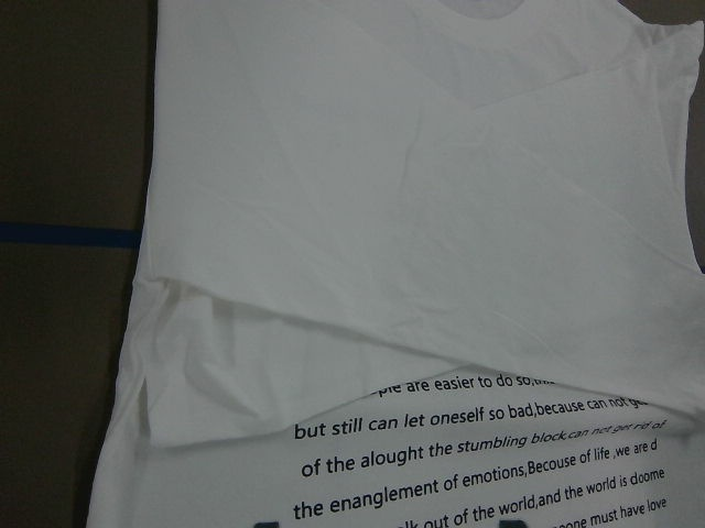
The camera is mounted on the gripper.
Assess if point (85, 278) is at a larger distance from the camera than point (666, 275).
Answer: No.
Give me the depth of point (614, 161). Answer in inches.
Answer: 17.5
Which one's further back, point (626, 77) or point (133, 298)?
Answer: point (626, 77)
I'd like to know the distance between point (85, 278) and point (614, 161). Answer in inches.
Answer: 16.5
